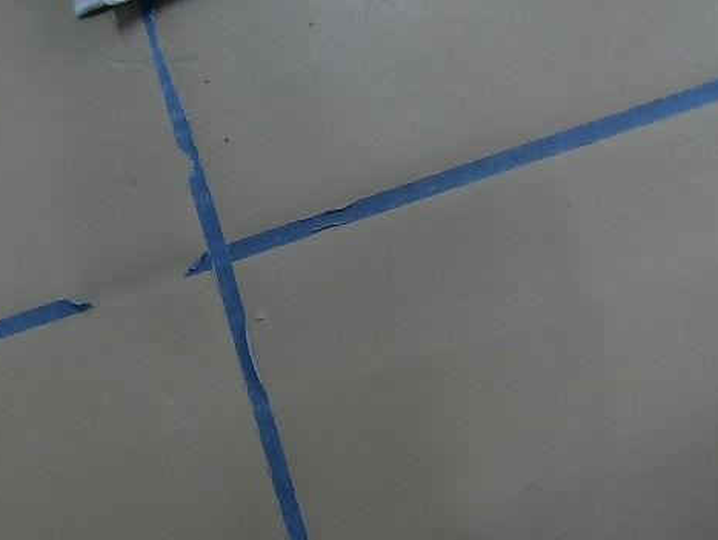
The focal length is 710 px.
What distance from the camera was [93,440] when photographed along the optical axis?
360 mm

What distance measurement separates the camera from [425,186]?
1.177 feet

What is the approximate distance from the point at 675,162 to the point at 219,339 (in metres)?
0.239

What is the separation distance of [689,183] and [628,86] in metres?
0.055

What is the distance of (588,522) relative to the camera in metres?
0.336

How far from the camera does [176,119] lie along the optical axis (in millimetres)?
374

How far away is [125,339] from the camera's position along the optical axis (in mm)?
364

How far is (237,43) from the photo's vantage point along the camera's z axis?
1.230 ft

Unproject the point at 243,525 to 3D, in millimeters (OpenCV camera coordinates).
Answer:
(-58, 128, 349)

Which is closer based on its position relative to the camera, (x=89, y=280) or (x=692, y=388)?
(x=692, y=388)

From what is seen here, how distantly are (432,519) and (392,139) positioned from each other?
18.8cm

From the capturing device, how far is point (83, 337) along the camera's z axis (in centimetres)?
36.6

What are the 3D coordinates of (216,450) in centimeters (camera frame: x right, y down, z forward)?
(-7.2, 9.1, 35.4)

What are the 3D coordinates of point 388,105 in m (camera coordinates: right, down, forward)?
(0.015, -0.083, 0.365)

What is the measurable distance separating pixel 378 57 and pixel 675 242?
0.171 metres

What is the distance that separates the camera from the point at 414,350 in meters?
0.351

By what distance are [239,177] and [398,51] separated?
0.341ft

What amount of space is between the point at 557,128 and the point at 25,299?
0.288m

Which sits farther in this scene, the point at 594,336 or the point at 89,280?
the point at 89,280

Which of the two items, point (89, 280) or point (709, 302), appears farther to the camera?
point (89, 280)

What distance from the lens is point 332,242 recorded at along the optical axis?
0.360 m
